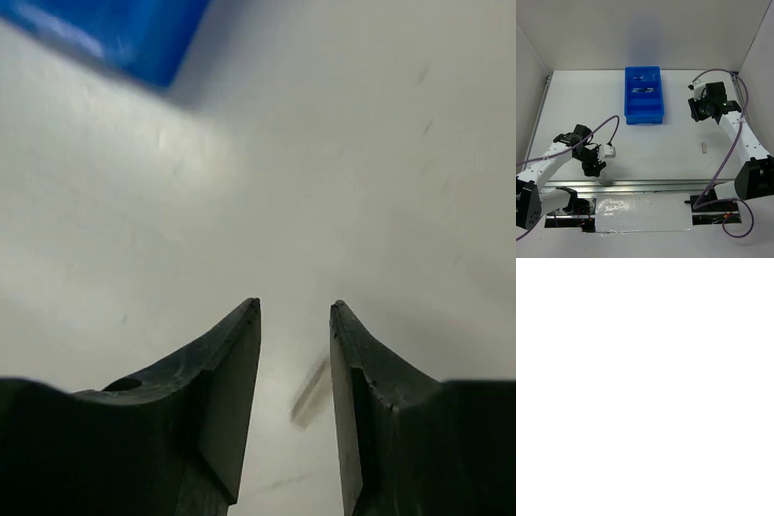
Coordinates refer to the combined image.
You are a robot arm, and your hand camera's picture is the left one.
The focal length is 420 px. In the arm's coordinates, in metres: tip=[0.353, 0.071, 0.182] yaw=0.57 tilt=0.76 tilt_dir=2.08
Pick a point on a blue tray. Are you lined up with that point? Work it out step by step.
Blue tray: pixel (119, 36)
Going straight down, the gripper lands at: (292, 254)
Offset right in the picture ≈ -0.097 m
Offset up in the picture ≈ 0.131 m
Picture right, in the arm's axes = (cos(yaw), sin(yaw)) = (cos(0.57), sin(0.57)) = (0.842, 0.540)
Picture up, in the arm's axes = (-sin(yaw), cos(yaw)) = (-0.540, 0.842)
Move = offset right * picture right + offset up * picture up = -0.097 * (0.842, 0.540) + 0.131 * (-0.540, 0.842) = (-0.152, 0.058) m
Goal = tip + move = (0.353, 0.071) + (-0.152, 0.058) = (0.201, 0.129) m
Length of the move = sqrt((-0.152)^2 + 0.058^2) = 0.163 m
Lined up (within 0.02 m)? 0.163 >= 0.02, so no
